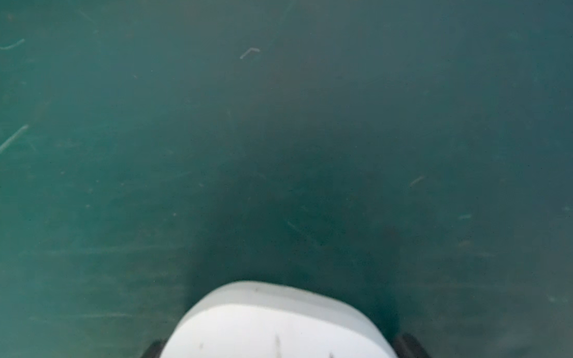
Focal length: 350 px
- d(the spot at pixel <138, 306>, the spot at pixel <563, 64>) (inches): 5.4
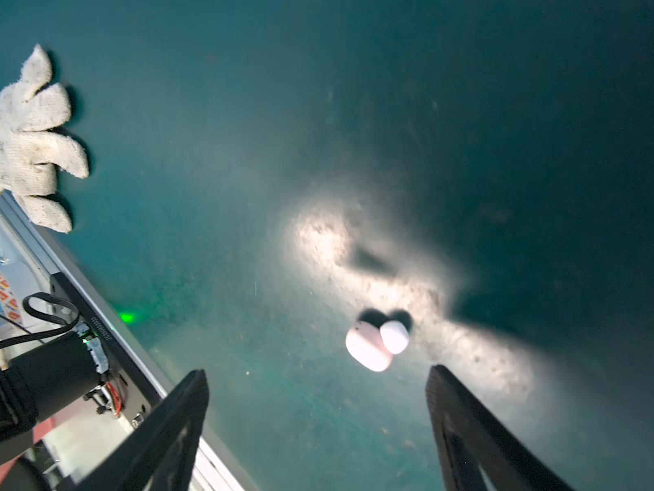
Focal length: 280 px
- d(the spot at pixel <290, 253>, the spot at pixel <9, 247>) (inches): 19.9
